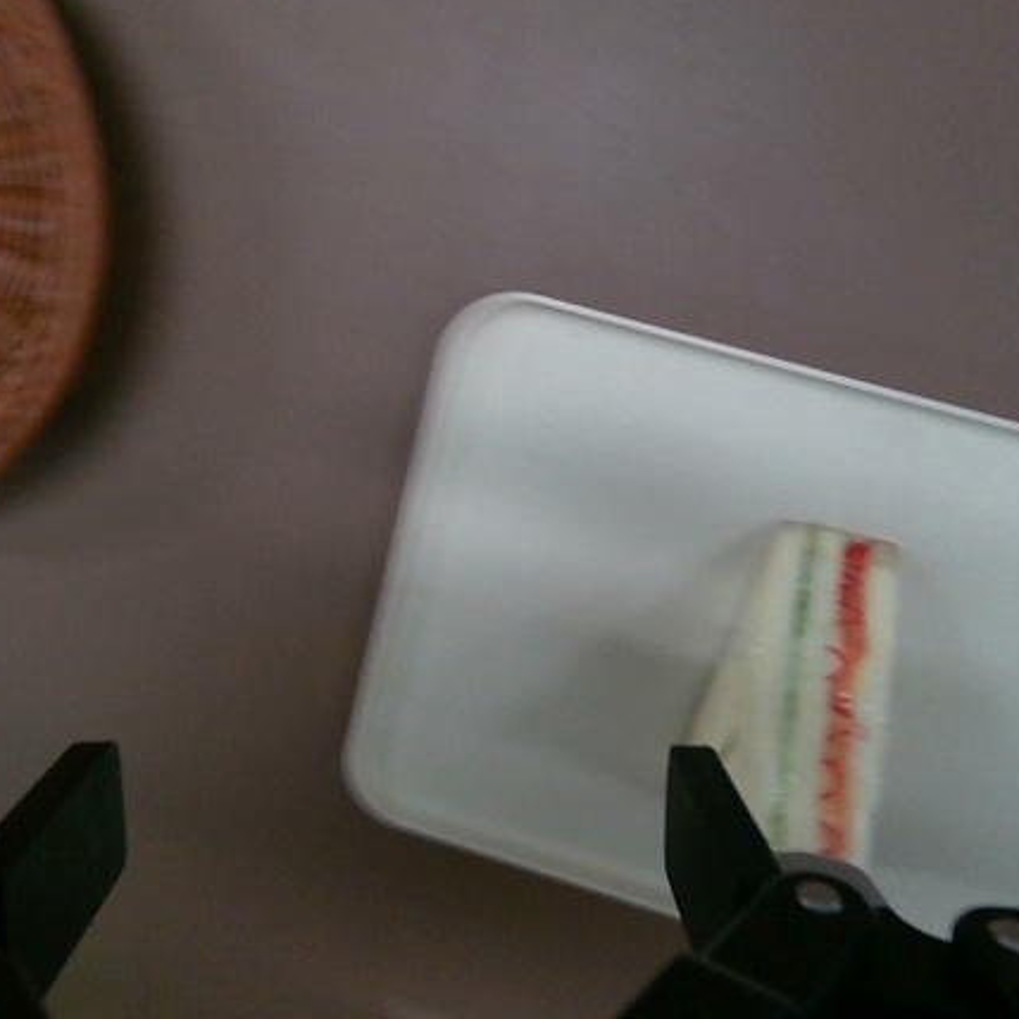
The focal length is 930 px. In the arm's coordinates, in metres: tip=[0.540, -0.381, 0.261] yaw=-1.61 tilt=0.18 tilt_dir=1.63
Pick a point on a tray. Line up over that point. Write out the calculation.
Tray: pixel (584, 496)
Where the gripper would land: (542, 473)
Error right in the image ~ 0.018 m
Error up in the image ~ -0.009 m
Image right, in the arm's axes = (cos(yaw), sin(yaw)) = (cos(-1.61), sin(-1.61)) = (-0.039, -0.999)
Image up, in the arm's axes = (-sin(yaw), cos(yaw)) = (0.999, -0.039)
Move = error right * image right + error up * image up = 0.018 * (-0.039, -0.999) + (-0.009) * (0.999, -0.039) = (-0.010, -0.018) m
Target = tip + move = (0.540, -0.381) + (-0.010, -0.018) = (0.530, -0.399) m
Length of the move = sqrt((-0.010)**2 + (-0.018)**2) = 0.021 m
Lined up already (within 0.02 m)? 0.021 >= 0.02, so no
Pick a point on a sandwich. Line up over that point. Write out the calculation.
Sandwich: pixel (810, 674)
Where the gripper would land: (542, 473)
Error right in the image ~ 0.108 m
Error up in the image ~ -0.065 m
Image right, in the arm's axes = (cos(yaw), sin(yaw)) = (cos(-1.61), sin(-1.61)) = (-0.039, -0.999)
Image up, in the arm's axes = (-sin(yaw), cos(yaw)) = (0.999, -0.039)
Move = error right * image right + error up * image up = 0.108 * (-0.039, -0.999) + (-0.065) * (0.999, -0.039) = (-0.069, -0.105) m
Target = tip + move = (0.540, -0.381) + (-0.069, -0.105) = (0.471, -0.486) m
Length of the move = sqrt((-0.069)**2 + (-0.105)**2) = 0.126 m
Lined up already (within 0.02 m)? 0.126 >= 0.02, so no
